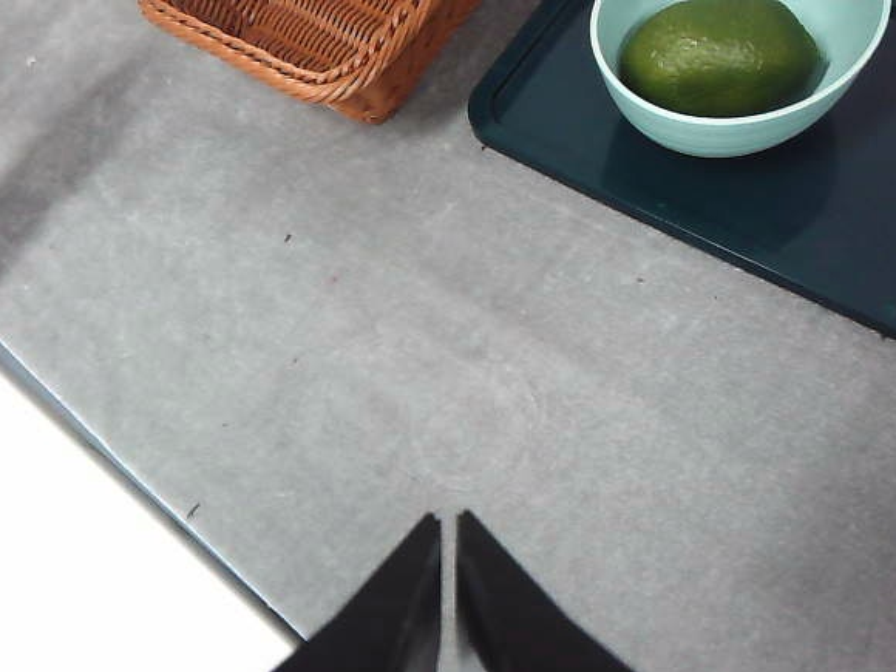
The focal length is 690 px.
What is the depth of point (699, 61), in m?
0.306
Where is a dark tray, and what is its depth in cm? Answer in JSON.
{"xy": [822, 215], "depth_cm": 31.8}
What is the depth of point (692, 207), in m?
0.337
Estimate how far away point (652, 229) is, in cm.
34.1
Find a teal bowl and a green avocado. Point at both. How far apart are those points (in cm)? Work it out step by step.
Teal bowl: pixel (845, 30), depth ≈ 30.4 cm
Green avocado: pixel (708, 57), depth ≈ 30.5 cm
Gap across the image ≈ 6.2 cm
Depth gap = 30.5 - 30.4 = 0.1 cm
Distance = √(gap across the image² + depth gap²) = √(6.2² + 0.1²) = 6.2 cm
